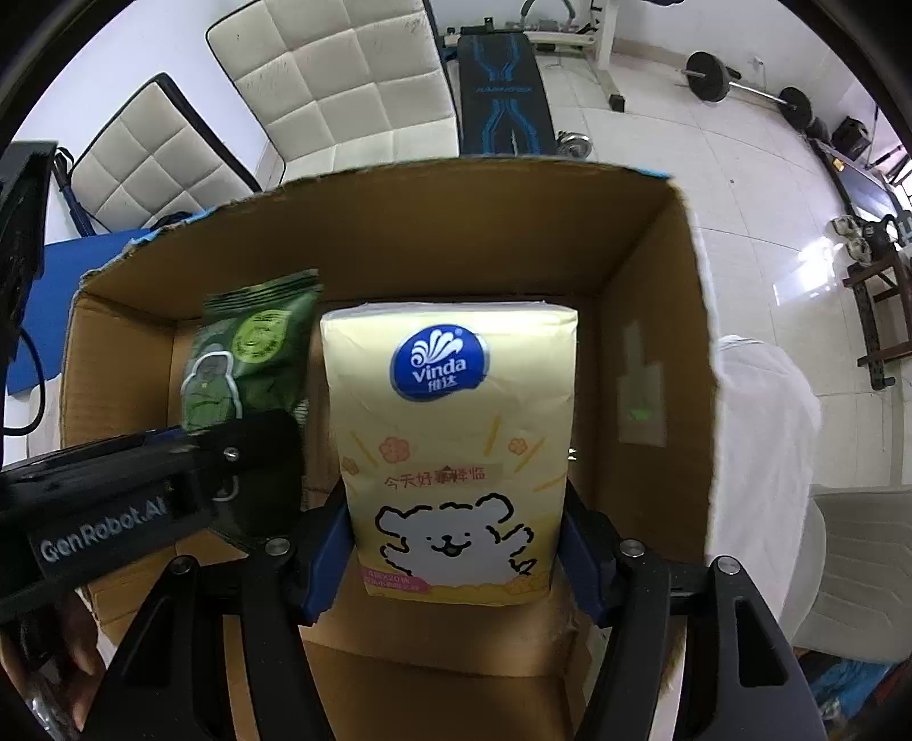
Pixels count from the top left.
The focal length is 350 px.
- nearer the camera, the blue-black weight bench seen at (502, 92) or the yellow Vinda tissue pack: the yellow Vinda tissue pack
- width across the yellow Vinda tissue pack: 6 cm
